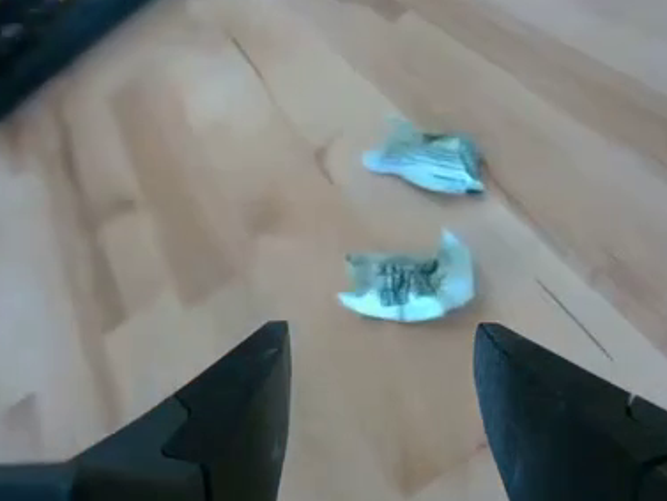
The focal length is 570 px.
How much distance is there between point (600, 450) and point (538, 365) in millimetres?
20

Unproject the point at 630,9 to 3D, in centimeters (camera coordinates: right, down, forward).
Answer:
(12.4, -10.1, 23.7)

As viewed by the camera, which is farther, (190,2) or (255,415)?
(190,2)

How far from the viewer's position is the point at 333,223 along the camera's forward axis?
24.8 cm

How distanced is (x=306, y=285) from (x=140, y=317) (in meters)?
0.09

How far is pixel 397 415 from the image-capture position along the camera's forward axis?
0.19 m

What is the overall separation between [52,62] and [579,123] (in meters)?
0.41

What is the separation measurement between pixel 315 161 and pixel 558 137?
0.356 feet

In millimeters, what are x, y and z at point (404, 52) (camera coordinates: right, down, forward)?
(35, -99, 286)

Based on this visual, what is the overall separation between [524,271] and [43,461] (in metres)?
0.22

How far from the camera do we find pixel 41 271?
1.065 feet

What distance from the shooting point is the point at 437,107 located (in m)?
0.26

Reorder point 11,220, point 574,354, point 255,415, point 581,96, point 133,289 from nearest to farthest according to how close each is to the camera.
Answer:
1. point 255,415
2. point 574,354
3. point 581,96
4. point 133,289
5. point 11,220

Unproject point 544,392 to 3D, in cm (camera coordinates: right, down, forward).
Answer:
(2.9, 1.9, 7.8)

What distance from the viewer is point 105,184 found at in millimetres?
341

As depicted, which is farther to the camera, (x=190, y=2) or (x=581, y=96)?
(x=190, y=2)

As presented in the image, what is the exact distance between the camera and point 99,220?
32.5 centimetres

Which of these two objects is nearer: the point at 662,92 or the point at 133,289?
the point at 662,92

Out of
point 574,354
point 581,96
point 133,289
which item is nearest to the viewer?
point 574,354

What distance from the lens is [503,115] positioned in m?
0.24

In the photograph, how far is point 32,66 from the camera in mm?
448

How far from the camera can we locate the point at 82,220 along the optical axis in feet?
1.09

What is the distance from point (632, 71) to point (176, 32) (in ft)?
0.99
